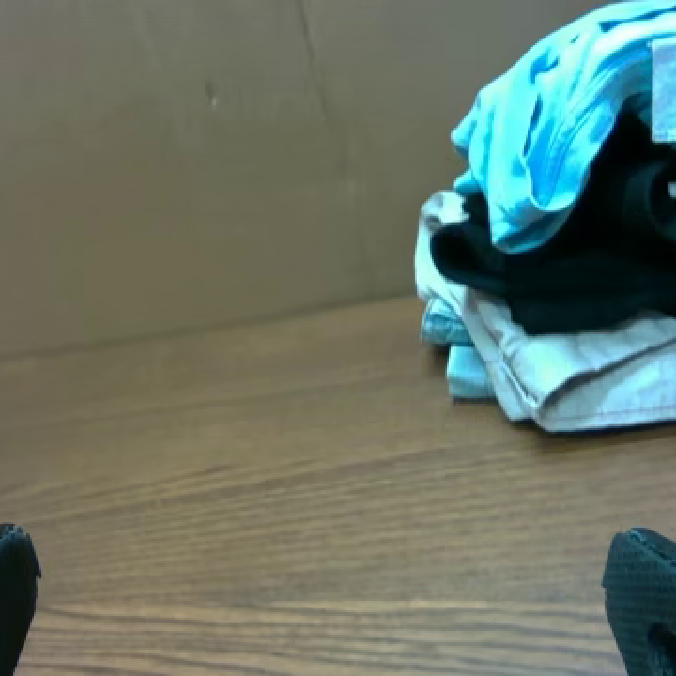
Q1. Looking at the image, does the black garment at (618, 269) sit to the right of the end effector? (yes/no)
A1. yes

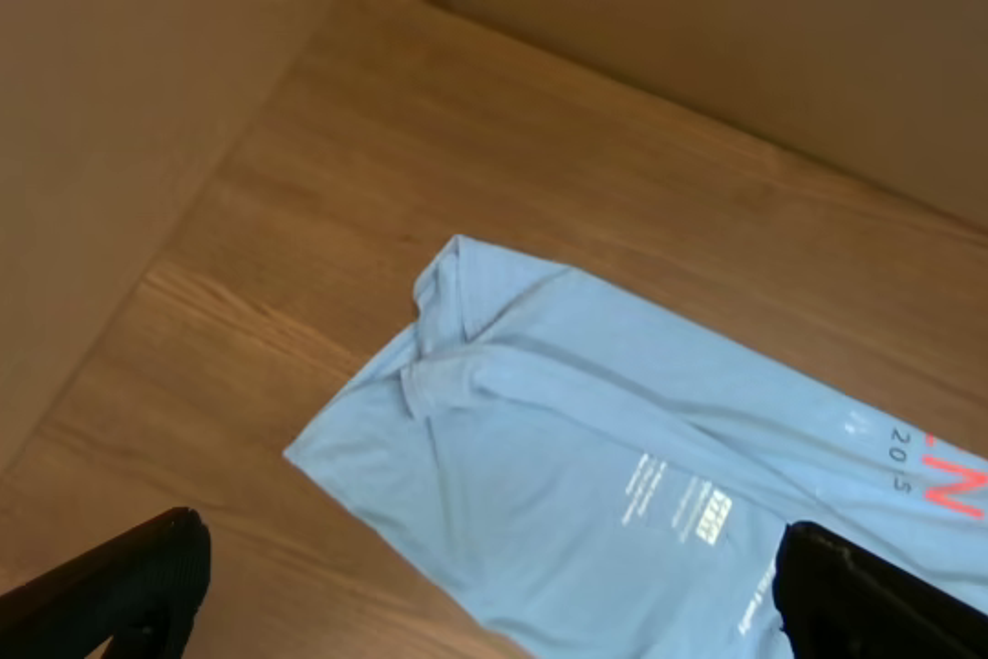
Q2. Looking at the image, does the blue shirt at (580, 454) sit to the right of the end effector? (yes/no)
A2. yes

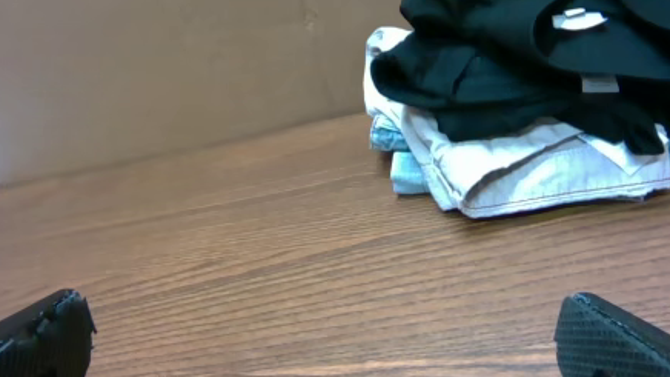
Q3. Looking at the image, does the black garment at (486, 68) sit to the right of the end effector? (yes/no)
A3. yes

